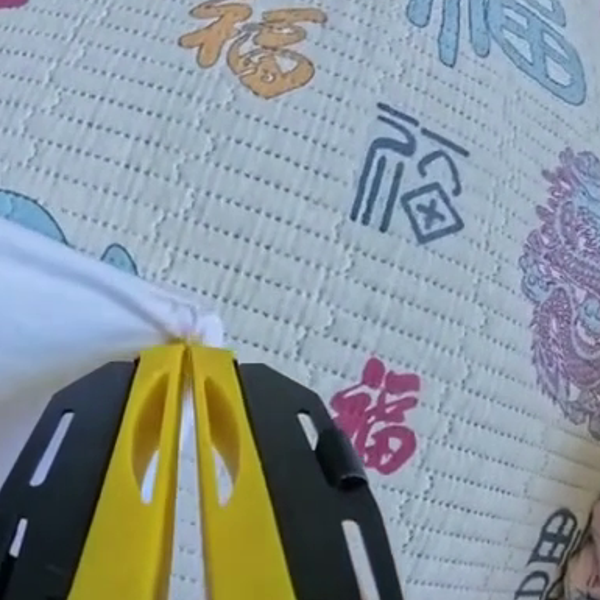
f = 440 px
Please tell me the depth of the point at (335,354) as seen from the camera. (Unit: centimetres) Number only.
19.4
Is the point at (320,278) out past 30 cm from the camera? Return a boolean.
False
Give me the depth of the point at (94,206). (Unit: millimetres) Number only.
172
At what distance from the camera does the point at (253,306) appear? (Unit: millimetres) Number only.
186
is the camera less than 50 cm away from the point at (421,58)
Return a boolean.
True
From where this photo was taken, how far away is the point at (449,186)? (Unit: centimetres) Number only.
21.9
